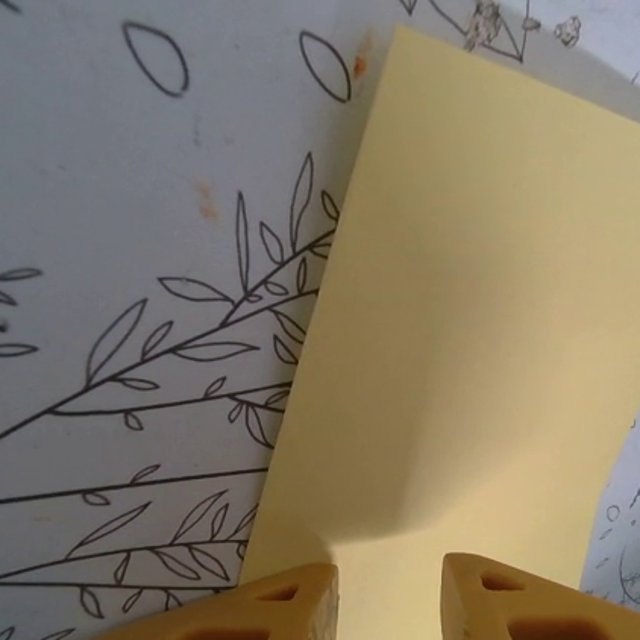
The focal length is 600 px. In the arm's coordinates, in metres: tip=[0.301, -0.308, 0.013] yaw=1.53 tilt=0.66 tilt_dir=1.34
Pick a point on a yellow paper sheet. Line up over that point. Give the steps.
Yellow paper sheet: at (530, 246)
Spot straight below the gripper: (369, 567)
Offset right in the picture: about 0.028 m
Offset up in the picture: about 0.048 m
Picture right, in the arm's axes = (cos(yaw), sin(yaw)) = (cos(1.53), sin(1.53)) = (0.041, 0.999)
Picture up, in the arm's axes = (-sin(yaw), cos(yaw)) = (-0.999, 0.041)
Move = offset right * picture right + offset up * picture up = 0.028 * (0.041, 0.999) + 0.048 * (-0.999, 0.041) = (-0.047, 0.030) m
Target = tip + move = (0.301, -0.308) + (-0.047, 0.030) = (0.254, -0.278) m
Length of the move = sqrt((-0.047)^2 + 0.030^2) = 0.056 m
Lined up already (within 0.02 m)? 0.056 >= 0.02, so no
